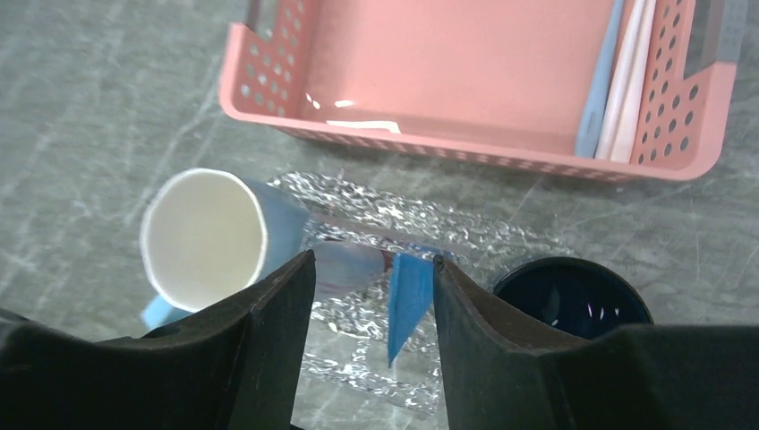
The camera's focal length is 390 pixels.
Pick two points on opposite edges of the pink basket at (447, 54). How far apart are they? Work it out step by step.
Real size: about 29.7 cm
Opposite edges: (219, 90), (732, 90)
Size in pixels = 732 - 219 = 513 px
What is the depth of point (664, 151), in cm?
23.4
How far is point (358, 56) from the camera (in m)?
0.33
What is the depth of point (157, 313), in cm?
23.4
